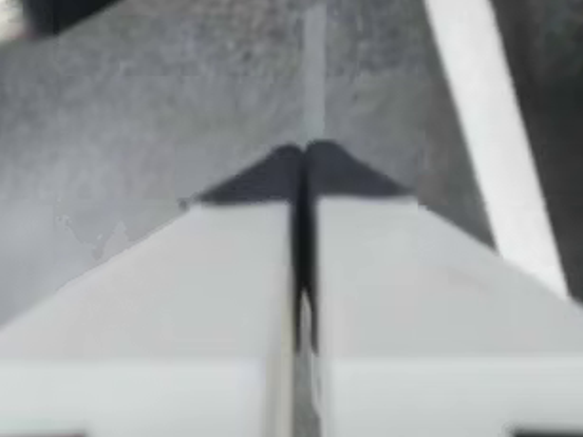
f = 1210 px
What's the range from the camera to the tape at x=314, y=82 (cm)?
19.5 cm
For my depth test, please say which of pixel x=65, y=204 and pixel x=242, y=114 is the farther object.
Pixel x=65, y=204
Given 10 cm, is pixel x=25, y=278 nearer the camera than that? Yes or no?
No
distance camera pixel x=19, y=354
Answer in cm.
7.0 cm
